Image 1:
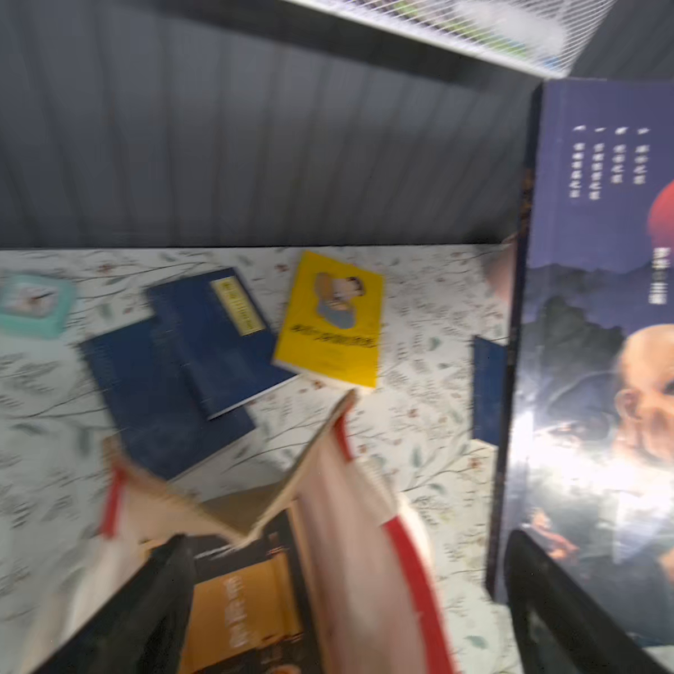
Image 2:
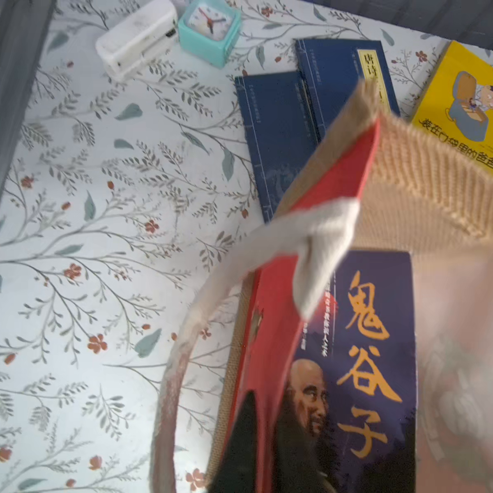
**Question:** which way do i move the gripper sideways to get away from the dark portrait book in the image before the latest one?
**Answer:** right

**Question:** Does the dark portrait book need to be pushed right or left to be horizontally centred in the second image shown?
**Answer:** left

